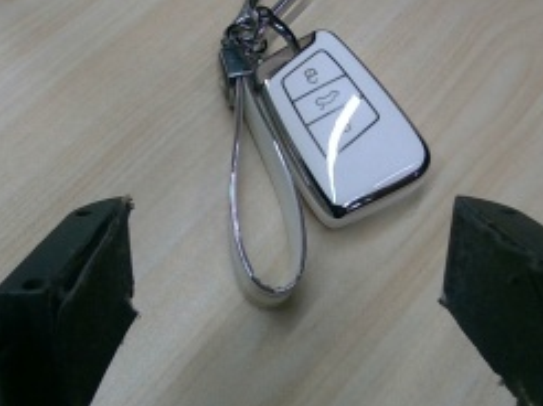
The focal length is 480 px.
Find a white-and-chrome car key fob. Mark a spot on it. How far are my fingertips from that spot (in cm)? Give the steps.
Where the fingertips would meet: pixel (292, 224), depth ≈ 11.4 cm
White-and-chrome car key fob: pixel (349, 142), depth ≈ 14.7 cm
Forward = object depth − fingertip depth = 14.7 − 11.4 = 3.3 cm
Right of the fingertips ≈ 2.0 cm
Down from the fingertips ≈ -2.3 cm
Distance = √(forward² + right² + down²) = √(3.3² + 2.0² + (-2.3)²) = 4.5 cm
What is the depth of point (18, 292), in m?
0.07
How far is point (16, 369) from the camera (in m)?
0.07
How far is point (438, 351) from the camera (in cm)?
13.4
